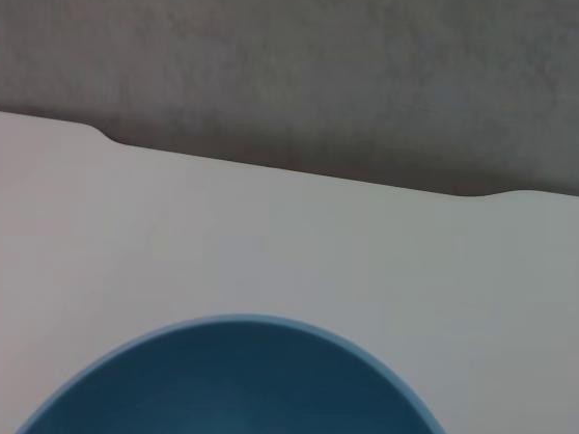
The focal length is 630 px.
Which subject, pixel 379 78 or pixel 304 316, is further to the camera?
pixel 379 78

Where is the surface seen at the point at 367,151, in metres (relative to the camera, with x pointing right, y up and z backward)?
(0.070, 0.059, -0.558)

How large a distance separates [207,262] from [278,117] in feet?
0.551

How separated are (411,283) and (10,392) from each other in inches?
10.20

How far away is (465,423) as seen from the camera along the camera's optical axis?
34.3 centimetres

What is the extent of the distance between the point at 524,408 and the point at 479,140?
244 millimetres

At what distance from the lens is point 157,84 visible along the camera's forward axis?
583mm

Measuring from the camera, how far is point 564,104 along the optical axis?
48.3cm

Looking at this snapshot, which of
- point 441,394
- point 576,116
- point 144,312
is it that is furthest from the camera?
point 576,116

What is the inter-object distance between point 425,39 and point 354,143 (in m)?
0.114

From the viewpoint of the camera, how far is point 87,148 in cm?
59.8

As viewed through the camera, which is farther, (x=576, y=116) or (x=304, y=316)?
(x=576, y=116)

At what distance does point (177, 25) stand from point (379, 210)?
23.1 centimetres

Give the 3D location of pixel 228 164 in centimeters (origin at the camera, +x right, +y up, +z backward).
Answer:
(-5.5, 4.7, -57.0)

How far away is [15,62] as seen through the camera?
2.042 ft

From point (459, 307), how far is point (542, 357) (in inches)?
2.35

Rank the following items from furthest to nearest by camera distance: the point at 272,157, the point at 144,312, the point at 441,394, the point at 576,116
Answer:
the point at 272,157 > the point at 576,116 > the point at 144,312 > the point at 441,394

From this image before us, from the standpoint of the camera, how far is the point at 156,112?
605 millimetres

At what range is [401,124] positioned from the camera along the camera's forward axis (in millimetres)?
532

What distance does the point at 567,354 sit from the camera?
14.98 inches

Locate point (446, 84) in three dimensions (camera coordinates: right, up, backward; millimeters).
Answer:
(125, 105, -499)

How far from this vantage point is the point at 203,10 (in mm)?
522

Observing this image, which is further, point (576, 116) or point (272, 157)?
point (272, 157)
